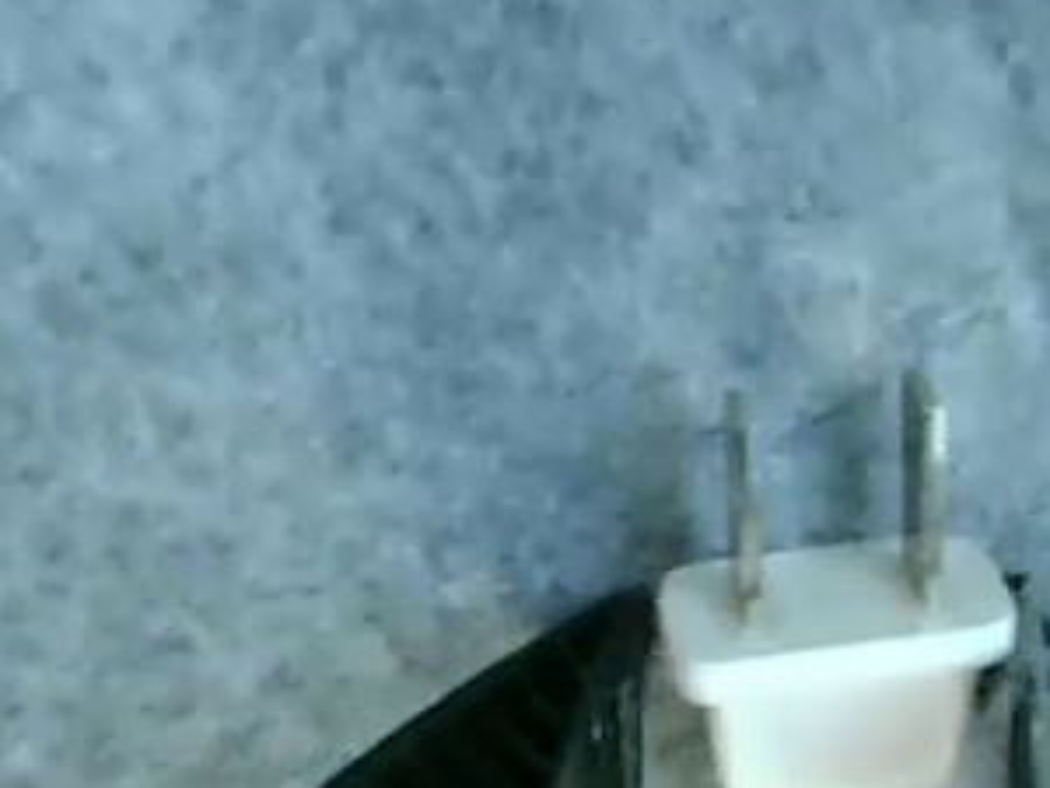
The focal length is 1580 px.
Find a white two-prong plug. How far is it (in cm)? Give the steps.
Location: (834, 660)
Edges: (710, 742), (1011, 638)
Size in the image = sqrt((1011 - 710)^2 + (742 - 638)^2) = 318 px
Actual size: about 2.2 cm
Depth = focal length * actual size / size in the image = 1580 * 2.2 / 318 = 10.9 cm
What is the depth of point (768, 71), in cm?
10.4
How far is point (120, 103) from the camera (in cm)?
10.3
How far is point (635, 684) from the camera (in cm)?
11.9
